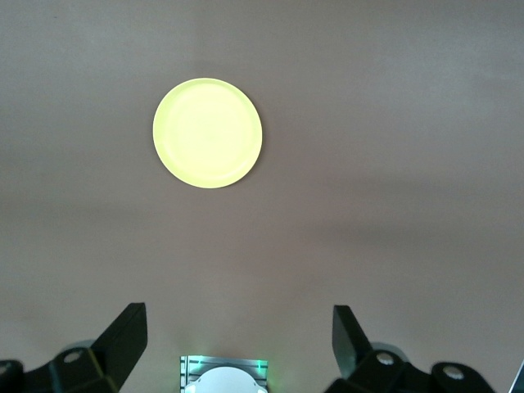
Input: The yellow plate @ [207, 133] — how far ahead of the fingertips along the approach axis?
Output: Something like 40.1 cm.
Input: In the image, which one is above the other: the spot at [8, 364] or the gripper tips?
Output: The gripper tips appear above the spot at [8, 364] in the image.
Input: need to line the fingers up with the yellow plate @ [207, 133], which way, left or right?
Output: Confirmed: left.
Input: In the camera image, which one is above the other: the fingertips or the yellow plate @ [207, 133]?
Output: In the camera image, the yellow plate @ [207, 133] is above the fingertips.
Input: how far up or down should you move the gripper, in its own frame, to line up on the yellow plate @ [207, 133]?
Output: Move 12.6 cm up.
